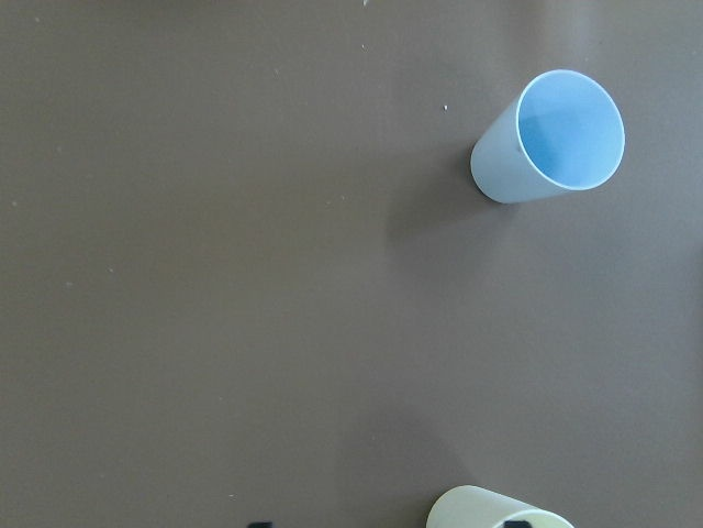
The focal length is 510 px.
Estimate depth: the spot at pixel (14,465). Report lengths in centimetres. Depth: 27.3 centimetres.
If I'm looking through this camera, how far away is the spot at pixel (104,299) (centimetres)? Approximately 29.2 centimetres.
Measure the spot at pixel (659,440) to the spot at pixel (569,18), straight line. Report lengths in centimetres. It's about 31.2 centimetres.
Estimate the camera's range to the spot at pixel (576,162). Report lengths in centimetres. Roughly 32.4 centimetres from the viewpoint.
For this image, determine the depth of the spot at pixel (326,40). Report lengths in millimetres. The depth is 337 millimetres.
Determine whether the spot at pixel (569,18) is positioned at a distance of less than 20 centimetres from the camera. No
